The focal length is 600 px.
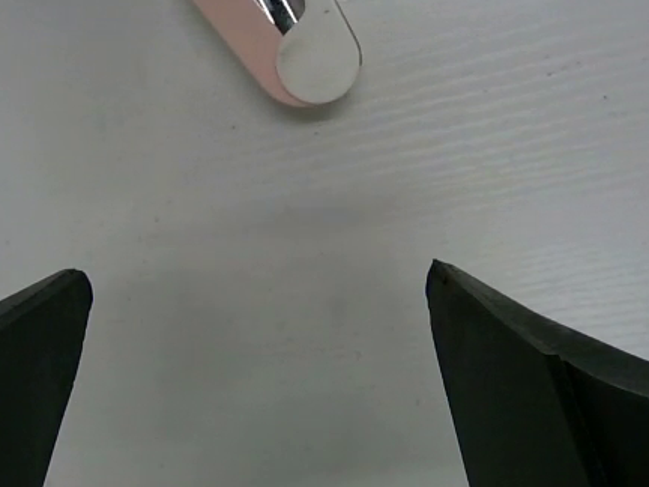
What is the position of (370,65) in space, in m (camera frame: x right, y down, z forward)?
(0.016, -0.062, 0.205)

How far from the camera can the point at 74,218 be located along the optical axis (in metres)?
0.221

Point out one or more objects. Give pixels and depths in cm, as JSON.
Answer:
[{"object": "pinkish eraser", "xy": [268, 29], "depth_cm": 17.8}]

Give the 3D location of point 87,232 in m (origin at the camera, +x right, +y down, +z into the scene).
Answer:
(-0.091, -0.004, 0.222)

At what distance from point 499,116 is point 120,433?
0.194 m

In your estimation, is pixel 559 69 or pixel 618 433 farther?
pixel 559 69

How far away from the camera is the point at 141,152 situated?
214mm

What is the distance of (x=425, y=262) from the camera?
22.3 centimetres

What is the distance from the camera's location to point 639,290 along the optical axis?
0.738 ft

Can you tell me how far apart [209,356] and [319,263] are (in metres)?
0.058

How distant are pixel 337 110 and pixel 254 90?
30 millimetres

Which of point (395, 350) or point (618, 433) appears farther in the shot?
point (395, 350)

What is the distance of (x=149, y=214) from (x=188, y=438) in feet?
0.310

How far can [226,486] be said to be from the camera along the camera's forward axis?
0.820ft

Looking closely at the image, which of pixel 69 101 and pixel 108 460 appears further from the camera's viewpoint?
pixel 108 460

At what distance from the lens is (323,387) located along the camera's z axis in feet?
0.778

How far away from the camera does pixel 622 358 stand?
0.299 feet

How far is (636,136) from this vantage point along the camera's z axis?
0.210 metres
